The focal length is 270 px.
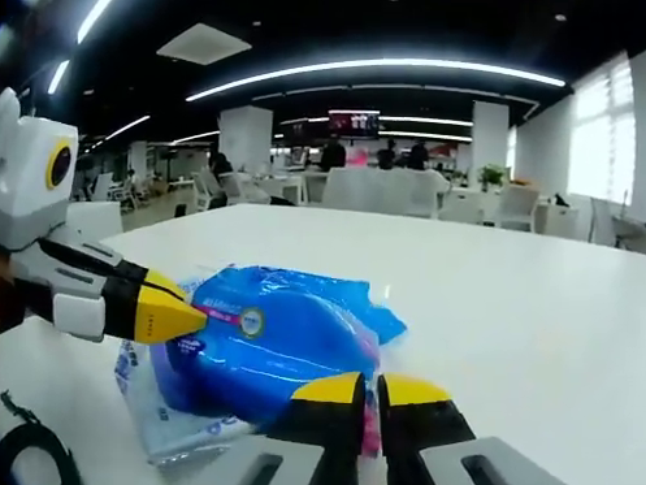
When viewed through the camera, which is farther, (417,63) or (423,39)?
(417,63)

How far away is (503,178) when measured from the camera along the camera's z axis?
2783mm

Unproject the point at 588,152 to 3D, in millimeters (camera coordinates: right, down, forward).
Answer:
(3449, -1290, 2245)

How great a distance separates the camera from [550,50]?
1981 millimetres

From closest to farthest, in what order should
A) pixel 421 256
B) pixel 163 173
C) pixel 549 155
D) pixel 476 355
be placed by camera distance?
pixel 476 355 < pixel 421 256 < pixel 549 155 < pixel 163 173

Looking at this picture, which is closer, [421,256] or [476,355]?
[476,355]

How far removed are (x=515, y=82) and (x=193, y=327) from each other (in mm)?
5500

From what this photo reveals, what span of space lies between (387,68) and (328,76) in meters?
1.139

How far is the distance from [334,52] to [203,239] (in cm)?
405.7

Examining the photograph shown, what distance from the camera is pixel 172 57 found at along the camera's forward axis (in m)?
3.101

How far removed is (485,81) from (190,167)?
20.061ft

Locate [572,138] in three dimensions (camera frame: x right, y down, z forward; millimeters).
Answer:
(3681, -1681, 2673)

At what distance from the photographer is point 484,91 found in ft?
13.491

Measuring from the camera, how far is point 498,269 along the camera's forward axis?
0.392 metres

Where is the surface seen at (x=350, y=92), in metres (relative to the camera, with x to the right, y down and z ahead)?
(0.460, -3.085, 5.080)

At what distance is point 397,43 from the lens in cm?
301.9

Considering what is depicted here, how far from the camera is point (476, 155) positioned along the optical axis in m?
4.814

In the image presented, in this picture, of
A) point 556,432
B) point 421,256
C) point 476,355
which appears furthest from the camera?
point 421,256

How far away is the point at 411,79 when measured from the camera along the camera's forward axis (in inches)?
171.38

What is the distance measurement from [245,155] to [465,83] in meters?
4.592

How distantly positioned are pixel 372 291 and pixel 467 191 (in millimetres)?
2751

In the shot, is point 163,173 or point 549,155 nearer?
point 549,155

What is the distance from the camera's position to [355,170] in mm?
1346
